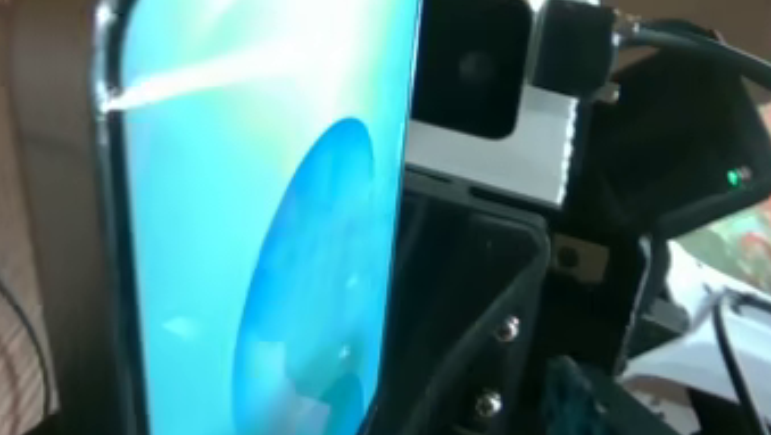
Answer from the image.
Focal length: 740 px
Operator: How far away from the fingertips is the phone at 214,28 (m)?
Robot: About 0.056 m from the phone at 214,28.
